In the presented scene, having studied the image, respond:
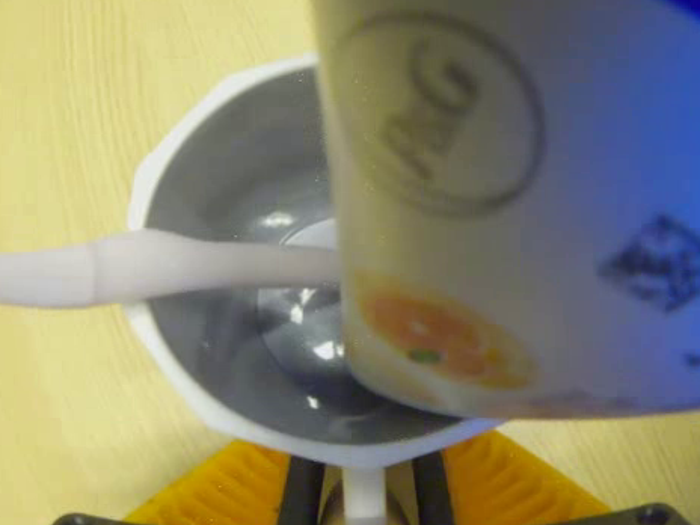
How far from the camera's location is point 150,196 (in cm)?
8.2

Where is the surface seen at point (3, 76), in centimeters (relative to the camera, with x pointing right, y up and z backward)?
(-19.4, 10.9, -19.7)

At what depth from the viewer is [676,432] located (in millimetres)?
162

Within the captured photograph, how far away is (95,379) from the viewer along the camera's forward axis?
0.18 m

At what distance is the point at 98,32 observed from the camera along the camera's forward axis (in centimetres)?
19.9

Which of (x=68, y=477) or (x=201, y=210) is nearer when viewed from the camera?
(x=201, y=210)

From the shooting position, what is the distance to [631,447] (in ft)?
0.53

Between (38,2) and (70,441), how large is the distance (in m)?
0.28

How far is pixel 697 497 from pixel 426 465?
174 mm

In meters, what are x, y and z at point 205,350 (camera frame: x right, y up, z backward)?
(-0.029, -0.021, -0.094)

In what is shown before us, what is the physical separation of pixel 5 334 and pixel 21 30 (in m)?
0.19

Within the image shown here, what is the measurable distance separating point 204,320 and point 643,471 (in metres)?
0.19

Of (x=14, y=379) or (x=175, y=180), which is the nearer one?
(x=175, y=180)

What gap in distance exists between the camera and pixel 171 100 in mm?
192

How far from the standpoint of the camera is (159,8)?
0.653ft

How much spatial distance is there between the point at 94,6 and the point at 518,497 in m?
0.30

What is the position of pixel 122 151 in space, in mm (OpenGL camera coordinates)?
(-101, 53, -191)

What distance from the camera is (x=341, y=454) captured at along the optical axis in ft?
0.26

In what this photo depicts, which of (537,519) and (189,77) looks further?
(189,77)

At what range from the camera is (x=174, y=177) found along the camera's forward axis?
8.7 cm

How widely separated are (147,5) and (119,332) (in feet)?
0.60
